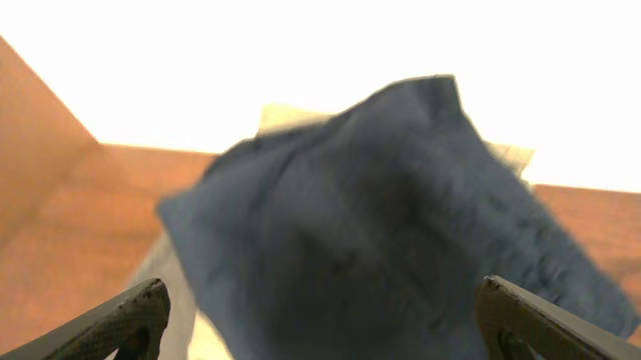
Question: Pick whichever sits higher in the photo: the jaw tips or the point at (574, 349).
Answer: The jaw tips are higher in the photo.

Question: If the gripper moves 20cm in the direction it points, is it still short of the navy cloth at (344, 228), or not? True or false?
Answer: false

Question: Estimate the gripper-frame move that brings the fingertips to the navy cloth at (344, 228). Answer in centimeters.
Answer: Go 1.6cm right, 6.3cm down and 12.6cm forward.

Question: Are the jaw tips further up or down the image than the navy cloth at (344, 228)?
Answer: The jaw tips are further down in the image.

